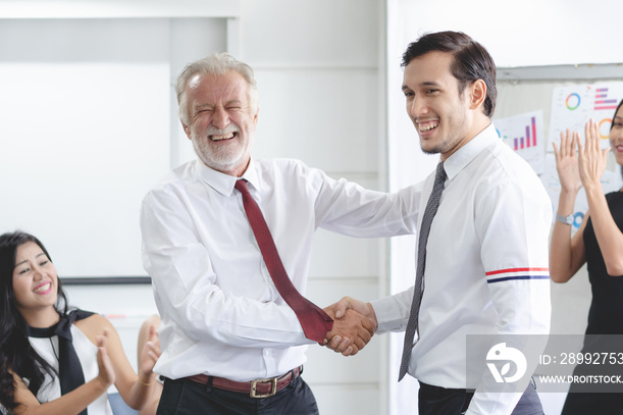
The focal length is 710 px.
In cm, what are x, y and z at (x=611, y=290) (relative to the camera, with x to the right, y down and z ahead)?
(107, 29, 253)

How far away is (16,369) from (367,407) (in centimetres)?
189

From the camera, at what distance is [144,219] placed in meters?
2.10

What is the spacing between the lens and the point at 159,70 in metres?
3.74

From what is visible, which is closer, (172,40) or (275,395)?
(275,395)

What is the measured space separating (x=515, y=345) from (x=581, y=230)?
1.31 metres

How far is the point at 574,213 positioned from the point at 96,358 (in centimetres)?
225

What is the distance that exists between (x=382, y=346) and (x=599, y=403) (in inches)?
49.4

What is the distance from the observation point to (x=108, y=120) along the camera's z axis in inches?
148

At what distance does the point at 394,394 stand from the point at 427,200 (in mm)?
1840

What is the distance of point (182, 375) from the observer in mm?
2021

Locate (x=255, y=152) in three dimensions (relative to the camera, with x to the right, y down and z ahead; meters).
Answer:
(-0.29, -0.29, 3.67)

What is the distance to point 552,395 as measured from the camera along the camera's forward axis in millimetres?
3415

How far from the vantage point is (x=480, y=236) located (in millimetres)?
1621

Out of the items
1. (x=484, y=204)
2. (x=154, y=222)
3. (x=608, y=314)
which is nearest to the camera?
(x=484, y=204)

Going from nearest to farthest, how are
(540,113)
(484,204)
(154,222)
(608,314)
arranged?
(484,204) < (154,222) < (608,314) < (540,113)

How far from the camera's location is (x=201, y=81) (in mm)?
2130

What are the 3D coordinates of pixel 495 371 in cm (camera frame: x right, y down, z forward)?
(41, 37, 157)

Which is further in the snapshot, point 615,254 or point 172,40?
point 172,40

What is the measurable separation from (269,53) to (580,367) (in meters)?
2.13

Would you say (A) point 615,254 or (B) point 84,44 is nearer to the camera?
(A) point 615,254

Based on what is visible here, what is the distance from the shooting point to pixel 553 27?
3.54m

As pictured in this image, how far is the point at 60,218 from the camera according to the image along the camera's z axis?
12.2 ft
